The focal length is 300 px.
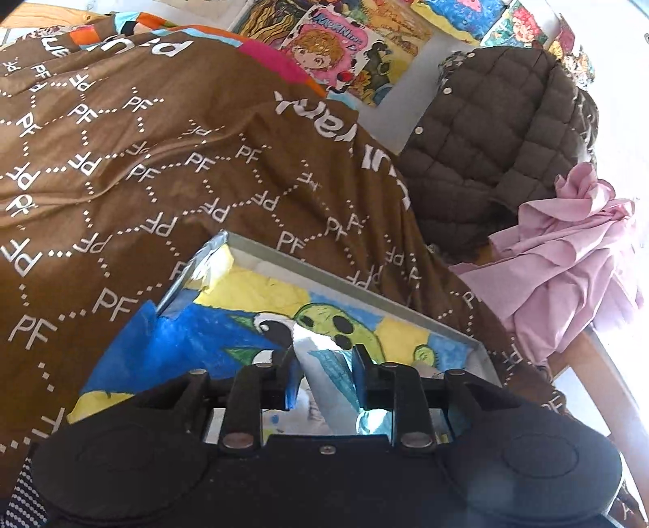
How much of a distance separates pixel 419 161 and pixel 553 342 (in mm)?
512

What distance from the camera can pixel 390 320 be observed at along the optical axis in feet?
1.17

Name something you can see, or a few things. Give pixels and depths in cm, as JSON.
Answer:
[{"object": "pink crumpled cloth", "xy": [568, 260], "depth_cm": 35.6}, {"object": "dark quilted jacket", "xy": [495, 134], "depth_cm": 56.5}]

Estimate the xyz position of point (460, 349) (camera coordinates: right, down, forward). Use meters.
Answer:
(0.177, 0.092, 0.371)

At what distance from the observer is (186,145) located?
1.055 feet

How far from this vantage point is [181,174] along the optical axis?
31.4 centimetres

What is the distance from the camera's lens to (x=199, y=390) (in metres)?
0.08

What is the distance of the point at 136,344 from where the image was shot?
15.7 centimetres

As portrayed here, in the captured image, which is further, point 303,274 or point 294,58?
point 294,58

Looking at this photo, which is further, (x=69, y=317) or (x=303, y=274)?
(x=303, y=274)

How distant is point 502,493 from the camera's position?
0.04 metres

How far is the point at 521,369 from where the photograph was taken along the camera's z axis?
12.72 inches

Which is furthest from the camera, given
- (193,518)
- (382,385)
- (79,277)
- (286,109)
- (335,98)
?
(335,98)

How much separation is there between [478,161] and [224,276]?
23.99 inches

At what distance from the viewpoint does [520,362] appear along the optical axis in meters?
0.33

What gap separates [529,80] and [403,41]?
461 millimetres

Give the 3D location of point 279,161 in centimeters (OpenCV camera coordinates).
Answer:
(-6.7, -16.1, 38.9)

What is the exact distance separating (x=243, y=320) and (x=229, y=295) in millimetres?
30
